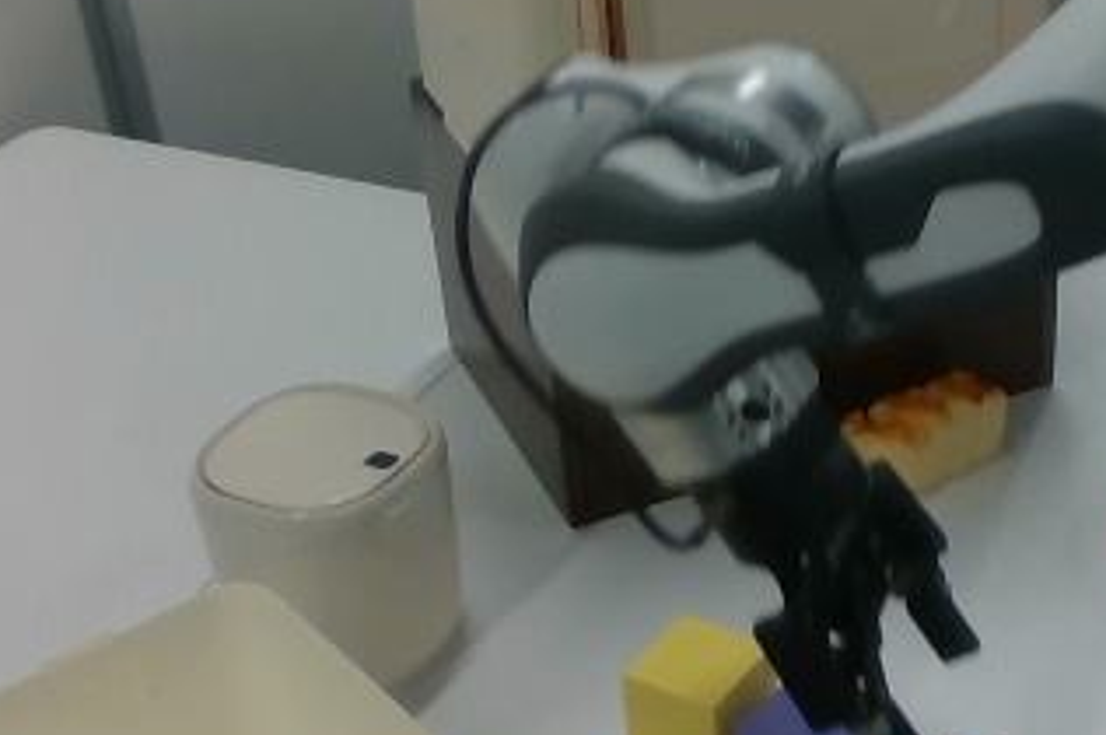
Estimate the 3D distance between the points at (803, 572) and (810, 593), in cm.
1.0
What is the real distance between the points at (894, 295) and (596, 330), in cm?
11.5
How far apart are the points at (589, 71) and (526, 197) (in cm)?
5.9
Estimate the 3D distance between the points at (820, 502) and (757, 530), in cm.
3.1
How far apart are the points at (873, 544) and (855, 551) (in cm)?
0.9
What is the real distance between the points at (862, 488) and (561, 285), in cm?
22.3
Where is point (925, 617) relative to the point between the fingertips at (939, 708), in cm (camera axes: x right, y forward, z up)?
-0.2, 3.2, 3.9
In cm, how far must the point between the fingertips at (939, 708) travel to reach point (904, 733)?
5.4
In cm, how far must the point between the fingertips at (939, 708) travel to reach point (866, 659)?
7.5
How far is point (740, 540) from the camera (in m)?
0.953
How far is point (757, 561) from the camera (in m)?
0.954
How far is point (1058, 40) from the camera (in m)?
0.709
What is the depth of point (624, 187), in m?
0.790
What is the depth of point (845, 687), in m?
0.926
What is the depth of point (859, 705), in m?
0.928
